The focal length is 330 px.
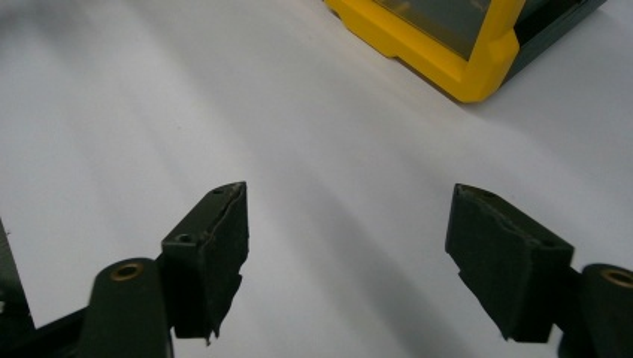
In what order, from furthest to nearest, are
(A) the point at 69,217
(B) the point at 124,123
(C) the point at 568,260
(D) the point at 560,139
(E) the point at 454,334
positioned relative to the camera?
(B) the point at 124,123
(A) the point at 69,217
(D) the point at 560,139
(E) the point at 454,334
(C) the point at 568,260

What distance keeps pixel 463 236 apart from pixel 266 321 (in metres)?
0.122

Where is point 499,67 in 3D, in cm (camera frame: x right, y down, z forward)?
(10.0, -6.1, 17.5)

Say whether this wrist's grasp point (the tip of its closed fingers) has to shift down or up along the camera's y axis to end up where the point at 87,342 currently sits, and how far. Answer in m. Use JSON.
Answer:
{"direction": "down", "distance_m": 0.017}

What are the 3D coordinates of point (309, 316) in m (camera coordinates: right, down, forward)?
(-0.003, 0.072, 0.170)

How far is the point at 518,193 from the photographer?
18.1cm

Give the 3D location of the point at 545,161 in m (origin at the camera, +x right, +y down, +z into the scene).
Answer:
(0.134, -0.011, 0.186)

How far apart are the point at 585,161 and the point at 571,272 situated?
0.157 meters

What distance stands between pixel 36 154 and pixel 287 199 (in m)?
0.206

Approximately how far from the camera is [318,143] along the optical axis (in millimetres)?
214

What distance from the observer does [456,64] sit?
0.646 ft

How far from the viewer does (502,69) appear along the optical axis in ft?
0.581

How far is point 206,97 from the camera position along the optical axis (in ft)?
0.812

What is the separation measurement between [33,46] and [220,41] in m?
0.193

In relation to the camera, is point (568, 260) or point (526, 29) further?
point (526, 29)

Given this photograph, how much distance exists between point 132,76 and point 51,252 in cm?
14.9

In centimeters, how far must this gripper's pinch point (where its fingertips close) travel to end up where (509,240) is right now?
5.3

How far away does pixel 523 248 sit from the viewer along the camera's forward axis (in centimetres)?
6.9

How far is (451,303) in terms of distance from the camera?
0.163m

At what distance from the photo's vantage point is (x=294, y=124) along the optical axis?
0.735ft

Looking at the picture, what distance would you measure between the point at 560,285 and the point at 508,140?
15.1 centimetres

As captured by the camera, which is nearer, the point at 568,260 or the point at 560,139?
the point at 568,260

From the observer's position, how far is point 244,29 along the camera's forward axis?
27.5cm

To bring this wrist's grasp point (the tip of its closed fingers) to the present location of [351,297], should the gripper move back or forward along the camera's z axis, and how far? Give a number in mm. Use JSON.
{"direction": "forward", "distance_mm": 59}

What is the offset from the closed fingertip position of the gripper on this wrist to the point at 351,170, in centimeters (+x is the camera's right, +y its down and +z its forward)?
(1.4, -1.4, 9.0)

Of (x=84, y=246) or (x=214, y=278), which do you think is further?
(x=84, y=246)

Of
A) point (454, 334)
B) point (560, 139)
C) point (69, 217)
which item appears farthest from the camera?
point (69, 217)
